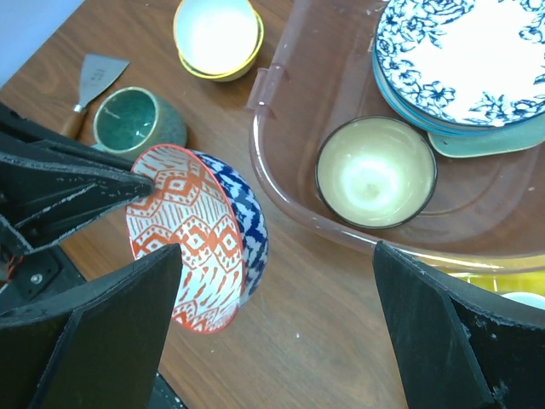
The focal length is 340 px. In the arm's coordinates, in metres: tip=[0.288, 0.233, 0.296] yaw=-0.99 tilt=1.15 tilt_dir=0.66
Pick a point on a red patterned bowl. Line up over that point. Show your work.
Red patterned bowl: pixel (188, 212)
Going straight down, the gripper lands at: (319, 282)
Offset right in the image ≈ -0.082 m
Offset up in the image ≈ 0.042 m
Image right, in the arm's axes = (cos(yaw), sin(yaw)) = (cos(-0.99), sin(-0.99)) = (0.549, -0.836)
Image up, in the arm's axes = (-sin(yaw), cos(yaw)) = (0.836, 0.549)
Move = offset right × image right + offset up × image up = -0.082 × (0.549, -0.836) + 0.042 × (0.836, 0.549) = (-0.010, 0.092) m
Target = tip + move = (0.288, 0.233) + (-0.010, 0.092) = (0.278, 0.325) m
Length of the move = √((-0.010)² + 0.092²) = 0.093 m
Already lined up (within 0.02 m)? 0.093 ≥ 0.02, so no
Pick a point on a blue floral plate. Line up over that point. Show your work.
Blue floral plate: pixel (464, 60)
Going straight down, the gripper lands at: (319, 282)
Offset right in the image ≈ 0.174 m
Offset up in the image ≈ 0.233 m
Image right, in the arm's axes = (cos(yaw), sin(yaw)) = (cos(-0.99), sin(-0.99)) = (0.549, -0.836)
Image up, in the arm's axes = (-sin(yaw), cos(yaw)) = (0.836, 0.549)
Move = offset right × image right + offset up × image up = 0.174 × (0.549, -0.836) + 0.233 × (0.836, 0.549) = (0.290, -0.018) m
Target = tip + move = (0.288, 0.233) + (0.290, -0.018) = (0.578, 0.215) m
Length of the move = √(0.290² + (-0.018)²) = 0.291 m
Already lined up (within 0.02 m)? 0.291 ≥ 0.02, so no
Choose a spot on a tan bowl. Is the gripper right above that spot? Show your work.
Tan bowl: pixel (375, 165)
Going straight down, the gripper lands at: (319, 282)
Offset right in the image ≈ 0.076 m
Offset up in the image ≈ 0.136 m
Image right, in the arm's axes = (cos(yaw), sin(yaw)) = (cos(-0.99), sin(-0.99)) = (0.549, -0.836)
Image up, in the arm's axes = (-sin(yaw), cos(yaw)) = (0.836, 0.549)
Move = offset right × image right + offset up × image up = 0.076 × (0.549, -0.836) + 0.136 × (0.836, 0.549) = (0.155, 0.011) m
Target = tip + move = (0.288, 0.233) + (0.155, 0.011) = (0.443, 0.244) m
Length of the move = √(0.155² + 0.011²) = 0.155 m
Lined up (within 0.02 m)? 0.155 ≥ 0.02, so no
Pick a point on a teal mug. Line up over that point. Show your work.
Teal mug: pixel (134, 119)
Going straight down, the gripper lands at: (319, 282)
Offset right in the image ≈ -0.247 m
Offset up in the image ≈ 0.223 m
Image right, in the arm's axes = (cos(yaw), sin(yaw)) = (cos(-0.99), sin(-0.99)) = (0.549, -0.836)
Image up, in the arm's axes = (-sin(yaw), cos(yaw)) = (0.836, 0.549)
Move = offset right × image right + offset up × image up = -0.247 × (0.549, -0.836) + 0.223 × (0.836, 0.549) = (0.051, 0.329) m
Target = tip + move = (0.288, 0.233) + (0.051, 0.329) = (0.339, 0.562) m
Length of the move = √(0.051² + 0.329²) = 0.333 m
Already lined up (within 0.02 m)? 0.333 ≥ 0.02, so no
